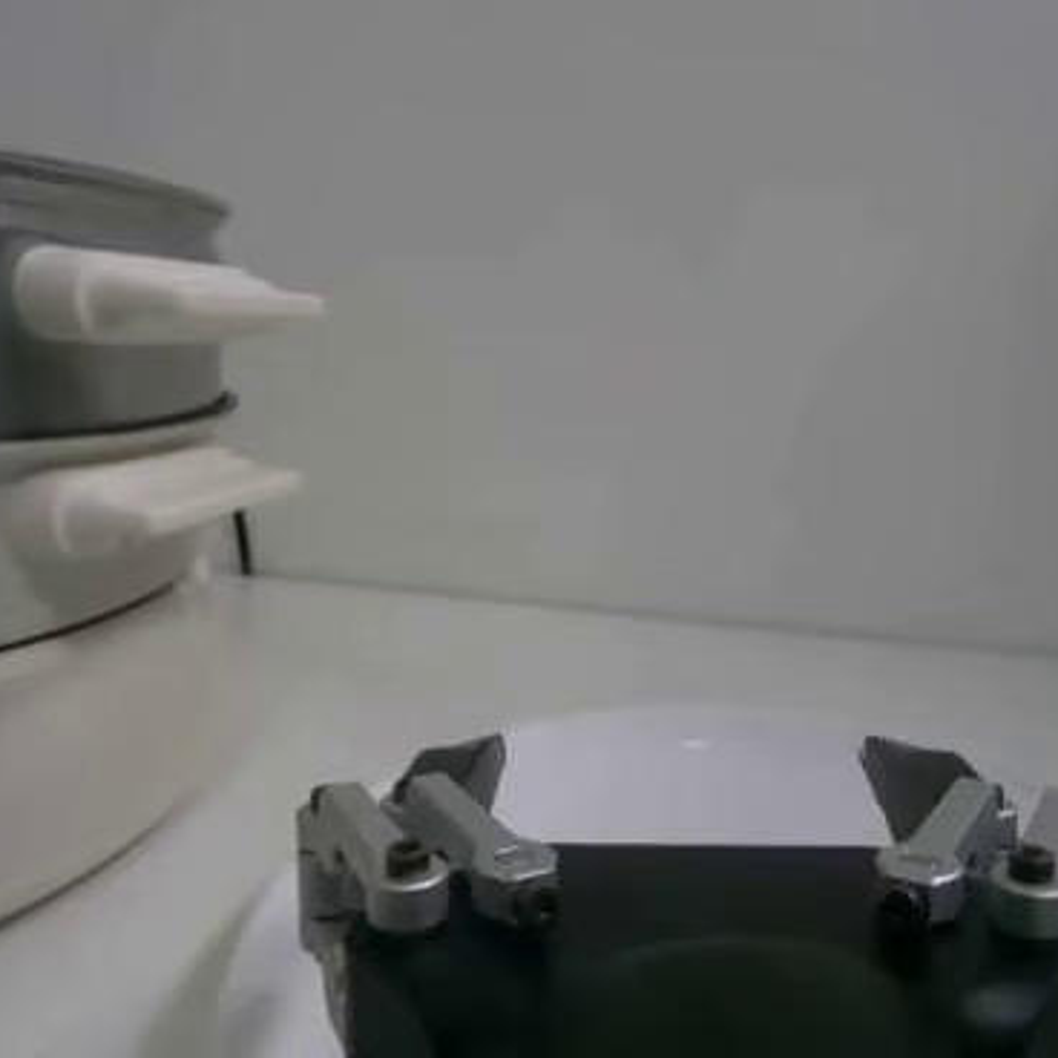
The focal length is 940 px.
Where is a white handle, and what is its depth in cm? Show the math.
Pixel: (93, 294)
Endpoints: (13, 287), (298, 320)
Span in pixels = sqrt((298 - 13)^2 + (320 - 287)^2) = 287 px
True span: about 8.0 cm
Depth = focal length * true span / span in pixels = 940 * 8.0 / 287 = 26.2 cm
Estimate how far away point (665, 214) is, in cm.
56.8
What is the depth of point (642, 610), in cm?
63.7
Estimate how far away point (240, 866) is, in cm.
32.1
